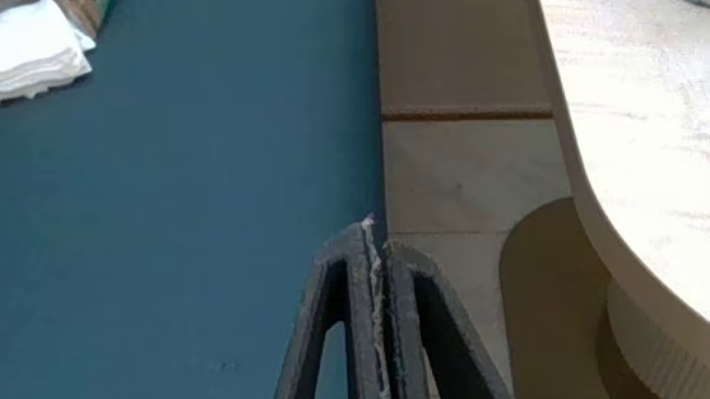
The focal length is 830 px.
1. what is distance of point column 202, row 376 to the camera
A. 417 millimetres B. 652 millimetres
B
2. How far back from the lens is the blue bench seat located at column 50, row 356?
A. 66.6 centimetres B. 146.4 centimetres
A
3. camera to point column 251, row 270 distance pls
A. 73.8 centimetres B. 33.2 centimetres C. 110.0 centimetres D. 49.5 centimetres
A
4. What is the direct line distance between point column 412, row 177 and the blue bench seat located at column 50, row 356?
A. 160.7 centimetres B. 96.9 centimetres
B
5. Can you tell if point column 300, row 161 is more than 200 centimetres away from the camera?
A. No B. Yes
A
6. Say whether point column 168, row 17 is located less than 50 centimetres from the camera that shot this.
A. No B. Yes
A
